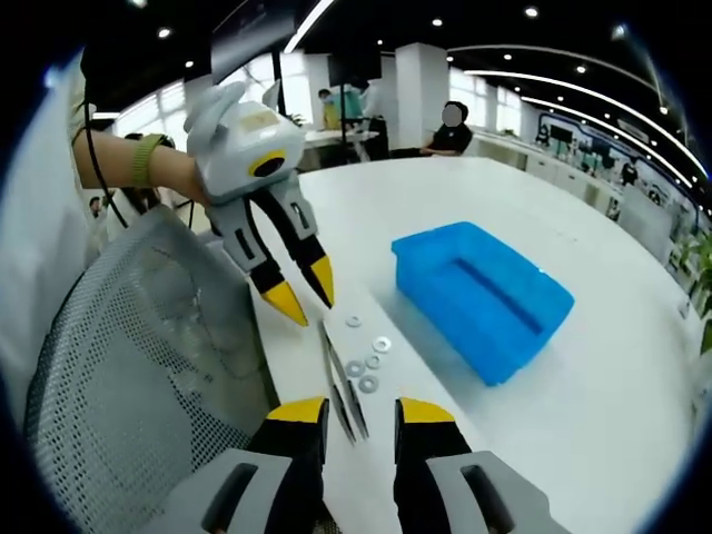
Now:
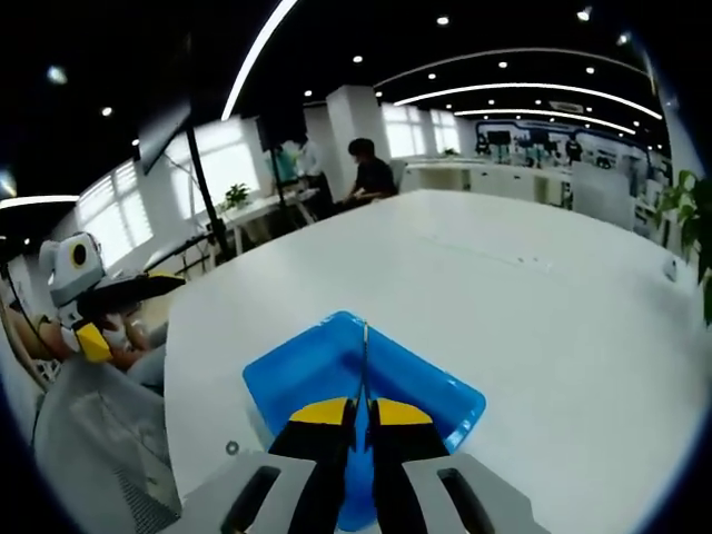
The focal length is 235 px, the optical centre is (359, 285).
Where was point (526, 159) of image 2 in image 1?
[582, 164]
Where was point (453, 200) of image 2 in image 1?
[517, 176]
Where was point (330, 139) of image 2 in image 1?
[394, 90]
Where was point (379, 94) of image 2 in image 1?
[451, 58]
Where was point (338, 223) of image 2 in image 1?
[414, 165]
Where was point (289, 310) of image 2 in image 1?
[390, 220]
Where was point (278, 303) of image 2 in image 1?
[376, 213]
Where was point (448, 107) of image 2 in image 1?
[517, 90]
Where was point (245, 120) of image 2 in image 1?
[309, 56]
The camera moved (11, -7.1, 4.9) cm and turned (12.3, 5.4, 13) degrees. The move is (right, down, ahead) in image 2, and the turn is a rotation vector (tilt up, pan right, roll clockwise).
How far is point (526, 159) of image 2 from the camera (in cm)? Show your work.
Match in image 1: (582, 164)
Lens distortion: too large to triangulate
Depth ≈ 358.6 cm
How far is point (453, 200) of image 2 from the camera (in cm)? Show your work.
Match in image 1: (517, 176)
Lens distortion: too large to triangulate
Depth ≈ 80.8 cm
